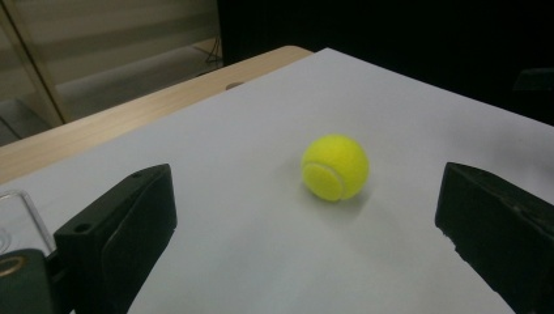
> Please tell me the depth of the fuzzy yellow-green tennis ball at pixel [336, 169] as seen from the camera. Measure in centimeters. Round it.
I'd say 26 cm.
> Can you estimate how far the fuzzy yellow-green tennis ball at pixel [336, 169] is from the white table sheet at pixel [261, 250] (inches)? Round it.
Looks like 4 in.
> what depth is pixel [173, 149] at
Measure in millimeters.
Maybe 336 mm.
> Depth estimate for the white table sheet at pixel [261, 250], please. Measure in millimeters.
Its depth is about 249 mm.
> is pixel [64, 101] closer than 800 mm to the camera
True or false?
False.
